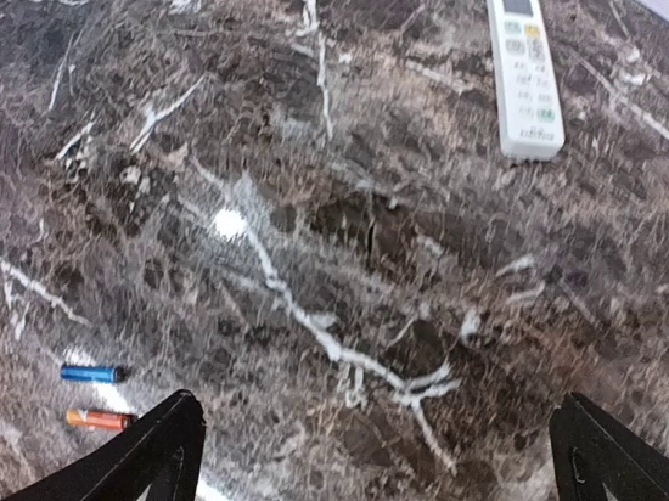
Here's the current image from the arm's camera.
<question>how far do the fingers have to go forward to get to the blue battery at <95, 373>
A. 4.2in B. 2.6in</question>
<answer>B. 2.6in</answer>
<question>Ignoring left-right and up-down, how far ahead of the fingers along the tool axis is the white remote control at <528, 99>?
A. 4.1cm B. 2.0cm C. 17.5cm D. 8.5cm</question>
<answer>C. 17.5cm</answer>
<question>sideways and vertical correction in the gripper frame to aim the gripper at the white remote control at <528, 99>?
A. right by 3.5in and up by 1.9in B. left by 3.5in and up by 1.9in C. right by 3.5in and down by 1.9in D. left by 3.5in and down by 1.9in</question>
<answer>A. right by 3.5in and up by 1.9in</answer>
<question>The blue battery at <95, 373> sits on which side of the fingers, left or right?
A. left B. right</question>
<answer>A. left</answer>
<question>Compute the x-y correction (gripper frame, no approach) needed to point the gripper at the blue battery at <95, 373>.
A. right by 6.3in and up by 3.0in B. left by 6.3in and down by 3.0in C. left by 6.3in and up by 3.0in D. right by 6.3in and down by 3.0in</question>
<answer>B. left by 6.3in and down by 3.0in</answer>
